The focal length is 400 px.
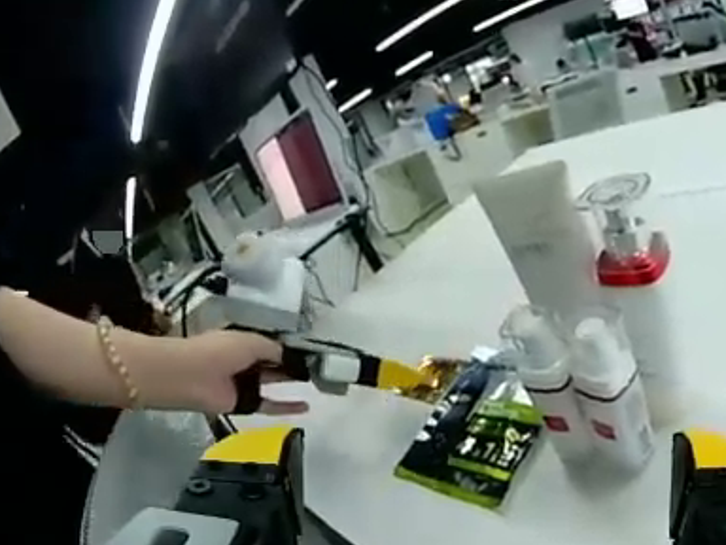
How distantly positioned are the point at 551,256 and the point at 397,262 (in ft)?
2.054

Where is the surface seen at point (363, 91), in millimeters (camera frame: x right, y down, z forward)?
(-91, -2521, 5255)

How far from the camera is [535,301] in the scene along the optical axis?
0.226 metres

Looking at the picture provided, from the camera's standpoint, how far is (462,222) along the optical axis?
845 millimetres

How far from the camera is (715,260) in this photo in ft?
0.922

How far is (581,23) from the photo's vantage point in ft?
13.083

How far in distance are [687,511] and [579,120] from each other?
201.2 cm

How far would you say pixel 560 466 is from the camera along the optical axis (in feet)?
0.735

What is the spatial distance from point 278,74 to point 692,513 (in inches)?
31.37

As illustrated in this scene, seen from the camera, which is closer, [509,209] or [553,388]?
[553,388]

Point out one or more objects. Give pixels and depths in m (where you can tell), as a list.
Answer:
- clear red-collared bottle [624,250]
- tall white tube [534,235]: 0.206 m

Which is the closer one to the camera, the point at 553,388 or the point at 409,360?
the point at 553,388

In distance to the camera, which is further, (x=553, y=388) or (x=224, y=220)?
(x=224, y=220)

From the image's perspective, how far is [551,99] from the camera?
1.577 metres

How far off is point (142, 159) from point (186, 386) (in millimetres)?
1736

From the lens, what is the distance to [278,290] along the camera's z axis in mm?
327

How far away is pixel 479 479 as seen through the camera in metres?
0.254

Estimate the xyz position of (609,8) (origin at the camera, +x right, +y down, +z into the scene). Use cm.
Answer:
(276.2, -325.1, 335.5)
